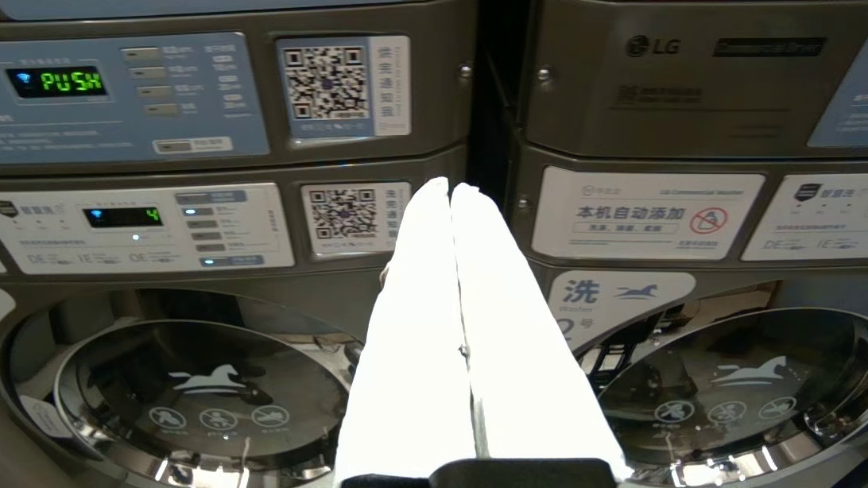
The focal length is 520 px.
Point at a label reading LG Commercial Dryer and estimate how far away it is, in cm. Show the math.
Location: (614, 215)
Endpoints: (538, 211), (743, 219)
Span in pixels = √((743 − 538)² + (219 − 211)²) = 205 px
True span ≈ 19.3 cm
Distance from the camera = focal length × true span ÷ span in pixels = 520 × 19.3 ÷ 205 = 49.0 cm
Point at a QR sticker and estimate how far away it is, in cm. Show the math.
Location: (325, 68)
Endpoints: (287, 84), (367, 81)
Span in pixels = √((367 − 287)² + (84 − 81)²) = 80 px
True span ≈ 6.3 cm
Distance from the camera = focal length × true span ÷ span in pixels = 520 × 6.3 ÷ 80 = 41.0 cm
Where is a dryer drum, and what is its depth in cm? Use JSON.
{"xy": [763, 386], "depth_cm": 70.4}
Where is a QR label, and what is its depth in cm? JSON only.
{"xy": [354, 211], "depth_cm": 49.5}
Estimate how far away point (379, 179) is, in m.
0.472
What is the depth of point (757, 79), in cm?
39.8
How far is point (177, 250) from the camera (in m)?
0.509
